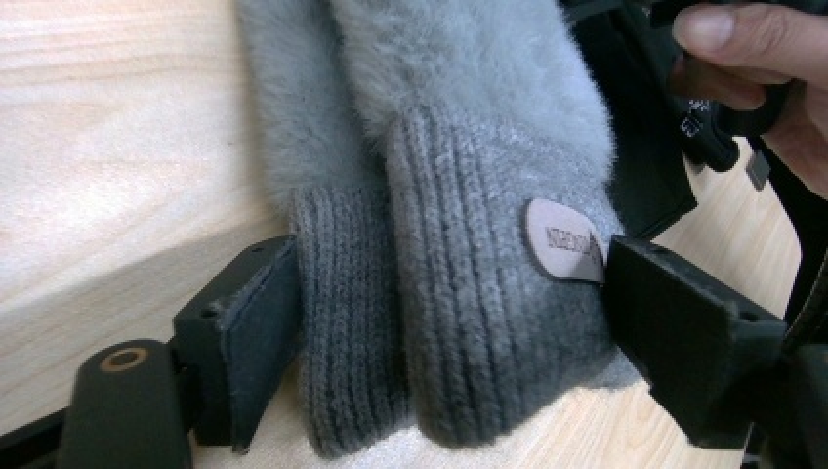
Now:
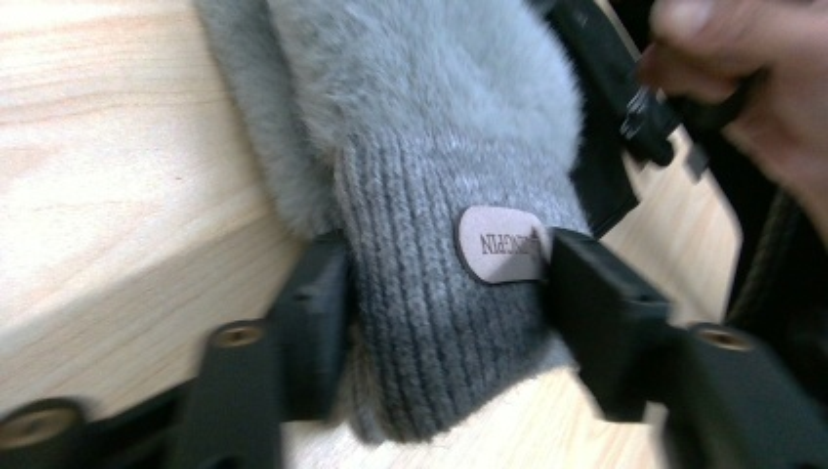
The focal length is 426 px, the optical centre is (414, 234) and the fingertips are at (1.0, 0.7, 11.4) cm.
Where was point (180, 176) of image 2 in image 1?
[232, 142]
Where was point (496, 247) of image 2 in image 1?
[561, 242]
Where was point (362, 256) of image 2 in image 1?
[422, 234]
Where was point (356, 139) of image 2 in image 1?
[425, 111]
